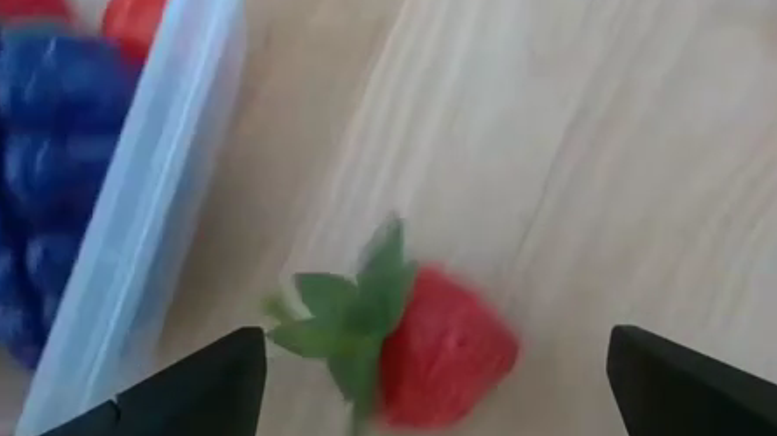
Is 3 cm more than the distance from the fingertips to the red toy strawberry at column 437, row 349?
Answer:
Yes.
